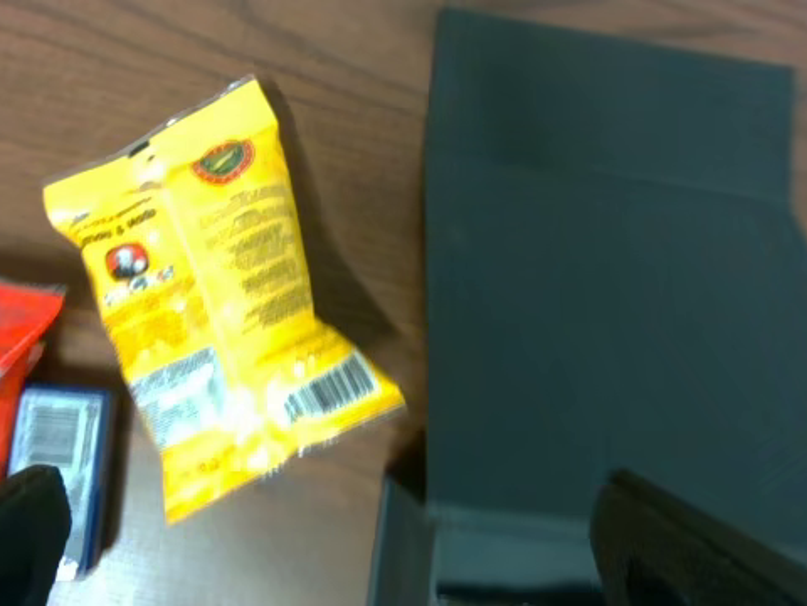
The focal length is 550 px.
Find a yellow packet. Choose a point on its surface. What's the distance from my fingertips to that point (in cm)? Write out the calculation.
Where the fingertips would meet: at (320, 497), depth ≈ 9.5 cm
Yellow packet: at (251, 381), depth ≈ 21.8 cm
Ahead = object depth - fingertip depth = 21.8 - 9.5 = 12.3 cm
Right of the fingertips ≈ -2.9 cm
Down from the fingertips ≈ -0.3 cm
Distance = √(ahead² + right² + down²) = √(12.3² + (-2.9)² + (-0.3)²) = 12.6 cm
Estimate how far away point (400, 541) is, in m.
0.22
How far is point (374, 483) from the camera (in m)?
0.26
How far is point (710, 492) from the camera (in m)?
0.20
